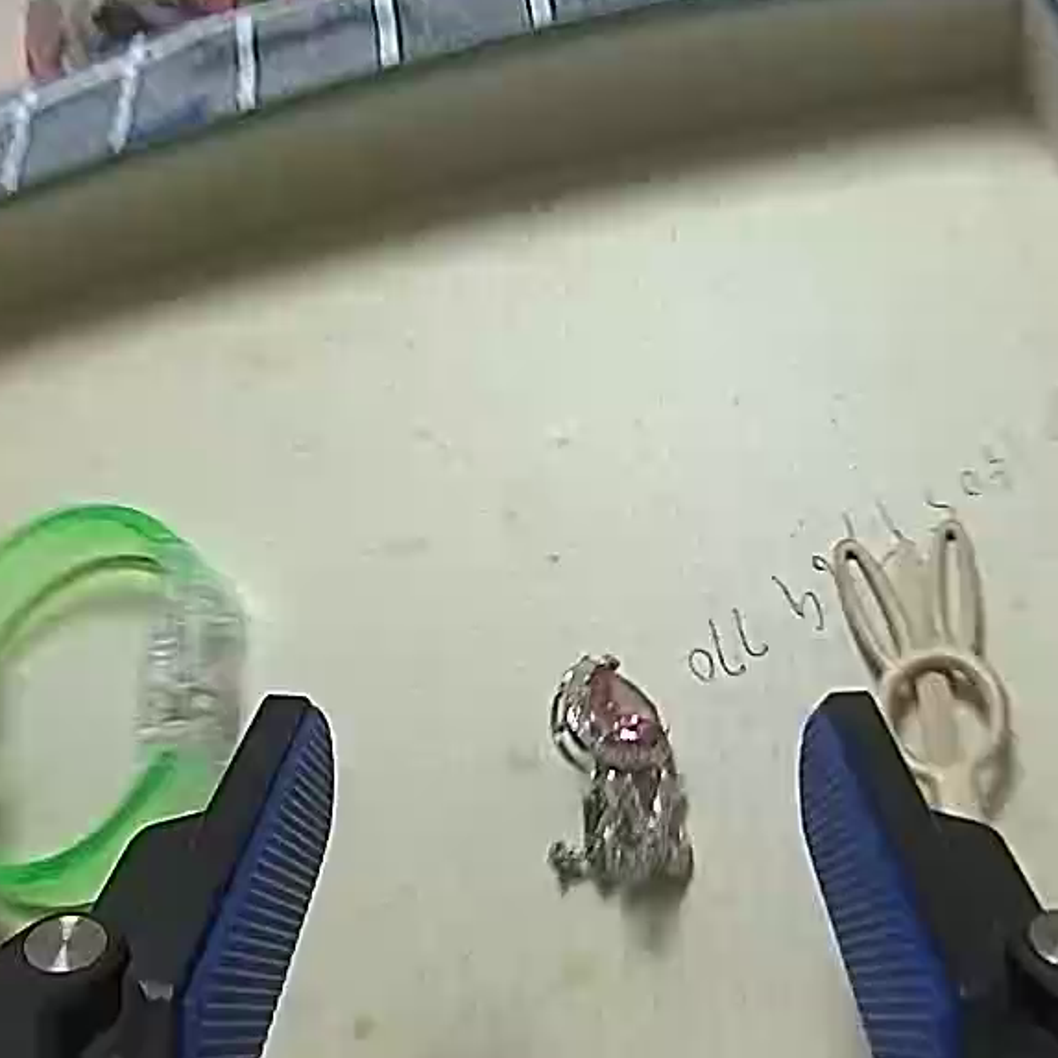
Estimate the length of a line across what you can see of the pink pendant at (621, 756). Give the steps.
Real span ≈ 3.4 cm
Endpoints: (621, 667), (621, 898)
Span in pixels = 898 - 667 = 231 px
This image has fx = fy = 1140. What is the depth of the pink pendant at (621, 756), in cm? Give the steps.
Distance from the camera = focal length · real span / span in pixels = 1140 · 3.4 / 231 = 16.8 cm
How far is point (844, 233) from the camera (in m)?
0.211
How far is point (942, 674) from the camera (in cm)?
15.6
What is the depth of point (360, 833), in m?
0.168
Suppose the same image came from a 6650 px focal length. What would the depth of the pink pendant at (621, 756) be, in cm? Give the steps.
Distance from the camera = focal length · real span / span in pixels = 6650 · 3.4 / 231 = 97.9 cm
